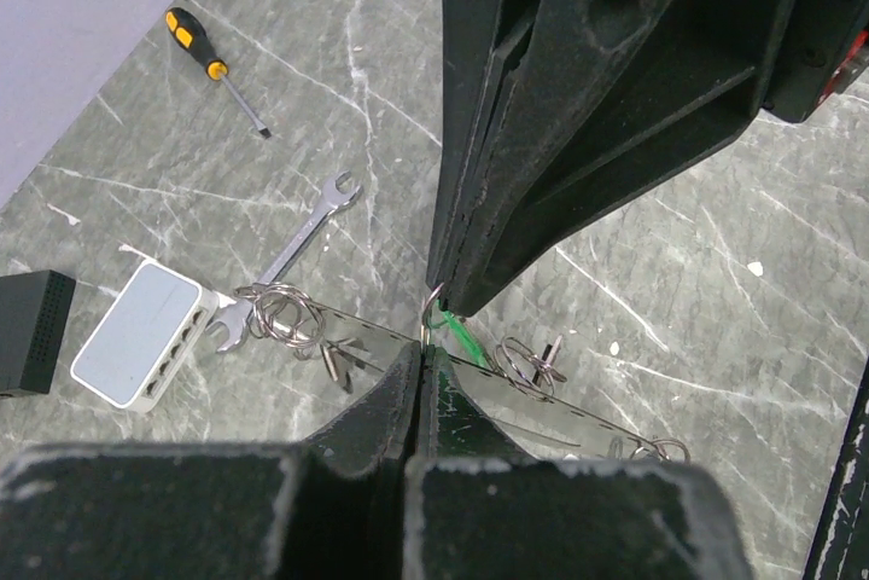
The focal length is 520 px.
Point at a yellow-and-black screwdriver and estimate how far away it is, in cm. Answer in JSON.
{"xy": [188, 33], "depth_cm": 50.5}
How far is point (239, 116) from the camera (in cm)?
48.3
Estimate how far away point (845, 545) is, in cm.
27.4
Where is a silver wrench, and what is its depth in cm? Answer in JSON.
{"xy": [231, 314], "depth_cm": 40.0}
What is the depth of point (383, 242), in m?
0.401
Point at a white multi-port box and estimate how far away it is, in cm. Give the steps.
Position in the image: (146, 332)
Opposite edges: (104, 398), (183, 276)
Size in the image = √((183 - 104)² + (398 - 276)²) = 145 px
Actual size ≈ 10.3 cm
Depth = focal length × actual size / size in the image = 520 × 10.3 / 145 = 36.9 cm
